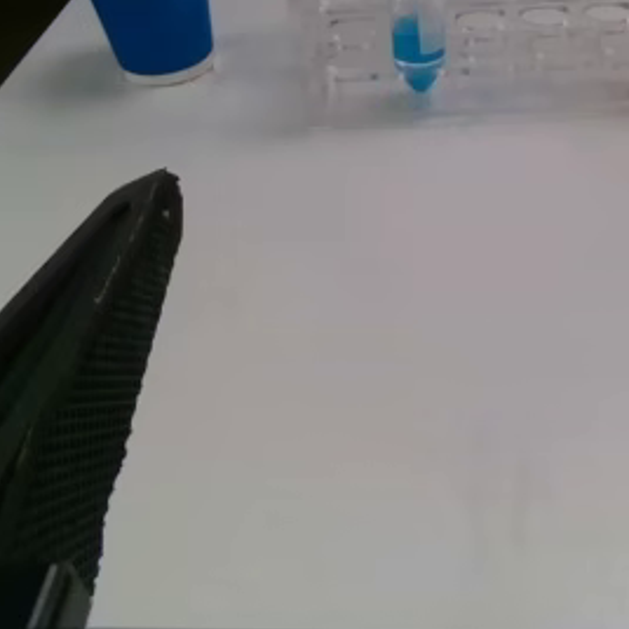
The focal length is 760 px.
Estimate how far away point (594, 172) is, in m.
0.37
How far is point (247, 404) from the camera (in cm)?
28.1
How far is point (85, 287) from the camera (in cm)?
9.2
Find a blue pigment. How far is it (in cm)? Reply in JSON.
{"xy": [416, 62], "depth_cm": 39.7}
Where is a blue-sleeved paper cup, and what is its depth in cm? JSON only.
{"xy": [160, 31], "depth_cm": 43.6}
